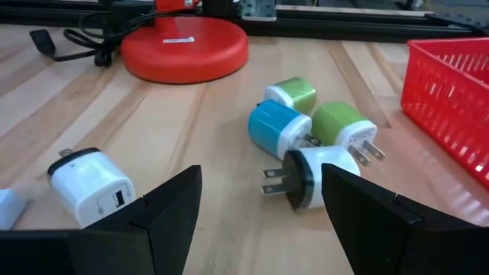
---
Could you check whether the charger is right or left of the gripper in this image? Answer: Left
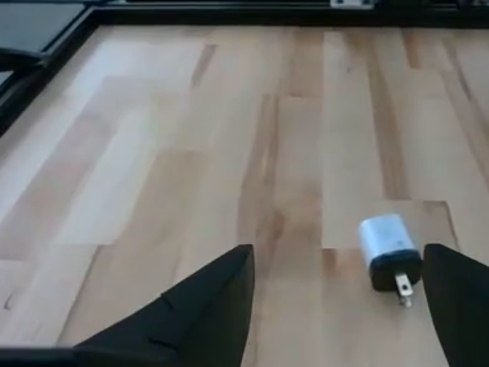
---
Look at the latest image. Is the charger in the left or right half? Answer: Right
